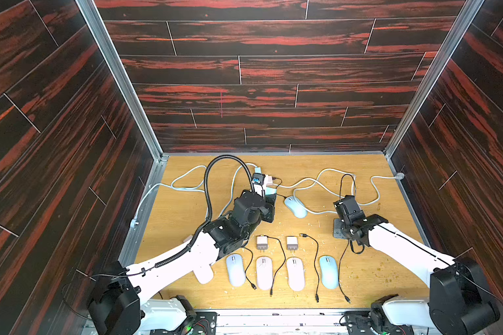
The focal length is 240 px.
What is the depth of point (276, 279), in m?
0.839
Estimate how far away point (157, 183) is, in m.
1.117
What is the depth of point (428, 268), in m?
0.461
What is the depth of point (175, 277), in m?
0.477
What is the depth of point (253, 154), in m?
1.235
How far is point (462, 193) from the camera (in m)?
0.796
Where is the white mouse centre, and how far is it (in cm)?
(235, 262), 84.8 cm
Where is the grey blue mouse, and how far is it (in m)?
(329, 276), 0.834 m
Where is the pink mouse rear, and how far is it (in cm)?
(295, 269), 84.3 cm
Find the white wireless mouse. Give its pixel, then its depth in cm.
(204, 273), 84.3 cm
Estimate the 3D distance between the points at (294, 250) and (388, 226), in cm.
38.7
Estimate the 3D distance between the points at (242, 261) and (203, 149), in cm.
64.2
